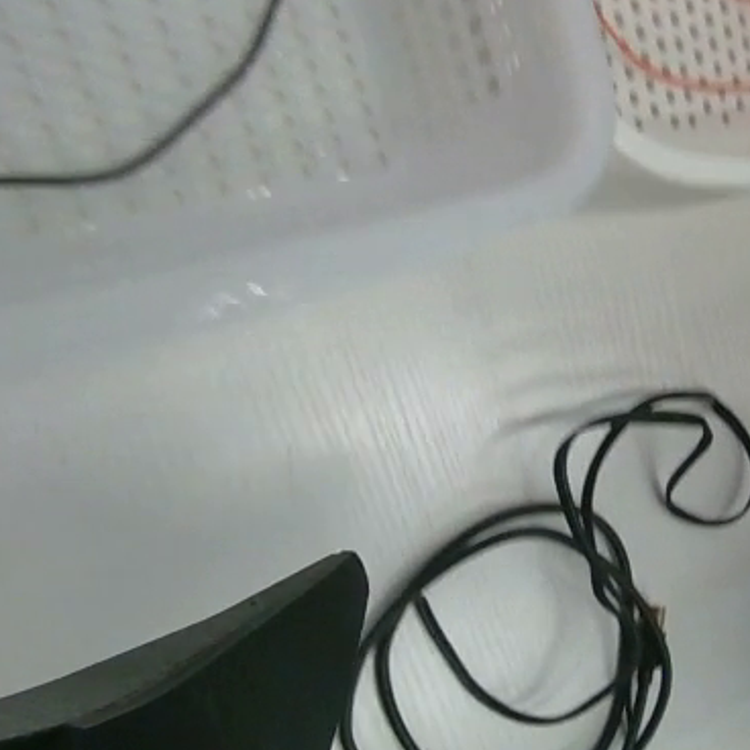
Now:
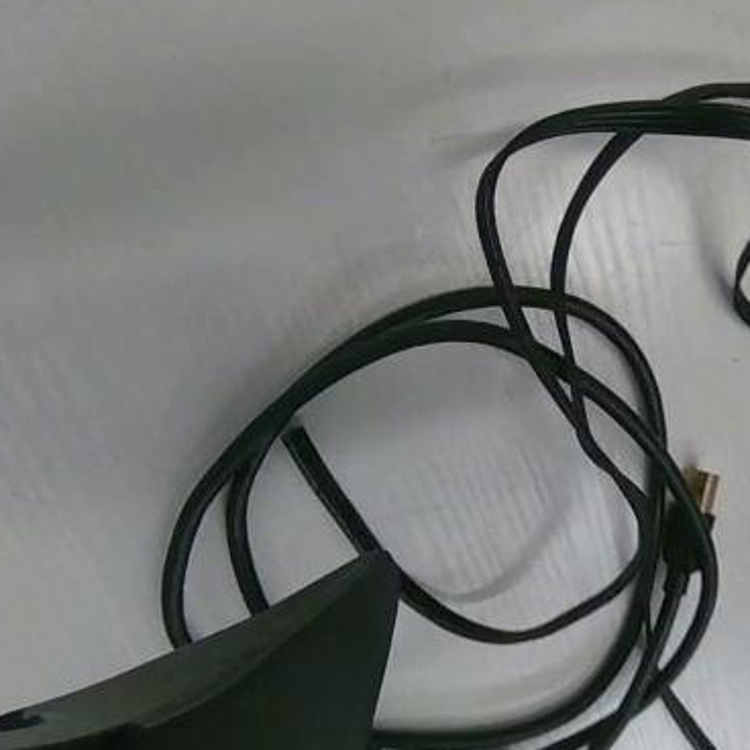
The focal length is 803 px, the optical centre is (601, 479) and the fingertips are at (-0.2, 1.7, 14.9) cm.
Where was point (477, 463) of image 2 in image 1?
[523, 611]
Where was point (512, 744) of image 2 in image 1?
out of view
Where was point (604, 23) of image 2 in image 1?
[587, 356]
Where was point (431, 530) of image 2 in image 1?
[495, 657]
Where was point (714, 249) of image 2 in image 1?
[655, 478]
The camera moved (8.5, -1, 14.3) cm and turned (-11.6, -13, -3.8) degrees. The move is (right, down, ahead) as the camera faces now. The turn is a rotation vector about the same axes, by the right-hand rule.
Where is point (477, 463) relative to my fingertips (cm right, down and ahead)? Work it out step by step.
Match in image 1: (523, 611)
Lens distortion: small
Without the rotation = (523, 611) rotated by (11.6, 13, 3.8) degrees = (703, 447)
Parallax in x = 703 - 477 = 226 px
Pixels from centre = 703 - 601 = 102 px
Depth = (focal length * move right - pixels from centre * move ahead) / parallax = (803 * 8.5 - 102 * 14.3) / 226 = (6825.5 - 1458.6) / 226 = 5366.9 / 226 = 23.7 cm
Right of the camera = (x - centre x) * depth / focal length = (477 - 601) * 23.7 / 803 = -3.7 cm
Down from the camera = (y - centre y) * depth / focal length = (463 - 479) * 23.7 / 803 = -0.5 cm
From the fingertips = (right, down, depth) - fingertips = (-3.7, -0.5, 23.7) - (-0.2, 1.7, 14.9) = (-3.5, -2.2, 8.8) cm
Between the fingers? no
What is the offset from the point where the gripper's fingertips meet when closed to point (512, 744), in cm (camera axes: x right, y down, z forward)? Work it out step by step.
Match in image 1: out of view, so can't triangulate
Depth by eye ~ 25.7 cm
Right of the camera = (x - centre x) * depth / focal length = (512 - 601) * 25.7 / 803 = -2.8 cm
Down from the camera = (y - centre y) * depth / focal length = (744 - 479) * 25.7 / 803 = 8.5 cm
From the fingertips = (right, down, depth) - fingertips = (-2.8, 8.5, 25.7) - (-0.2, 1.7, 14.9) = (-2.6, 6.8, 10.8) cm
Between the fingers? no
